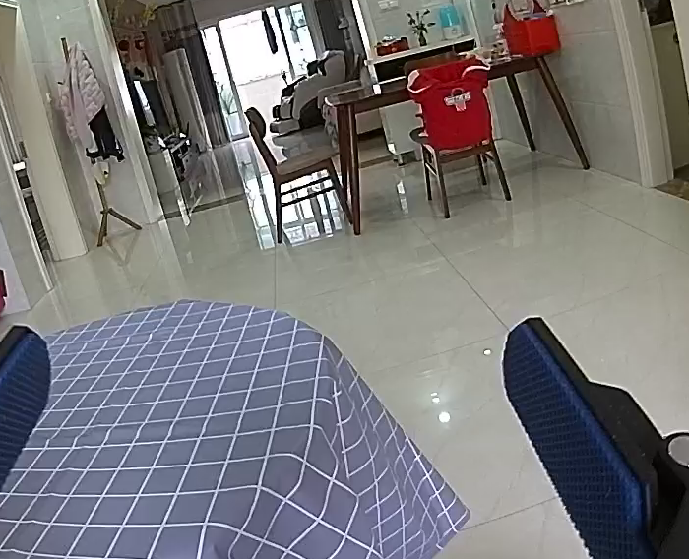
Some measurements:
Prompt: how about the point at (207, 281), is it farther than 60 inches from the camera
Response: yes

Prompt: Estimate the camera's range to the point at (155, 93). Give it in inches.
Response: About 183.1 inches.

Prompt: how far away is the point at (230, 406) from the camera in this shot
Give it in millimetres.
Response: That's 506 millimetres.

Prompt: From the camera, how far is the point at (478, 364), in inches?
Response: About 68.6 inches.

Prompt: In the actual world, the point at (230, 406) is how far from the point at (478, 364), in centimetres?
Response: I'd say 133.8 centimetres.

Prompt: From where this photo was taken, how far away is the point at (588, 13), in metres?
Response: Looks like 2.571 metres.

